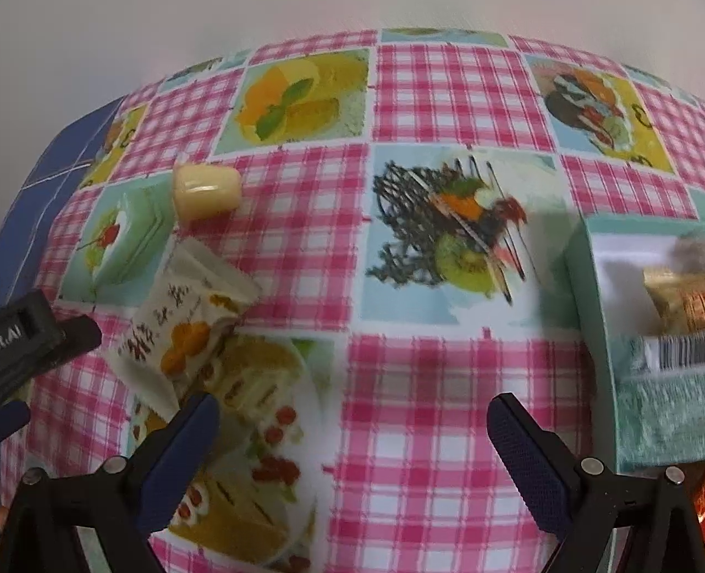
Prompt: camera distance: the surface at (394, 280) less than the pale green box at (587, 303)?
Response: No.

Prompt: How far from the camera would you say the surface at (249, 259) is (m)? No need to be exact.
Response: About 0.18m.

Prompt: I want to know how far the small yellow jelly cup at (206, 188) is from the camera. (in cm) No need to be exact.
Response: About 17cm.

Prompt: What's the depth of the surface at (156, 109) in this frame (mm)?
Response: About 282mm.

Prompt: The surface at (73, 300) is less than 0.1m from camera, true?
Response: No.

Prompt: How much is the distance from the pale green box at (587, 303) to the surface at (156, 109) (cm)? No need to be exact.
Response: About 40cm.

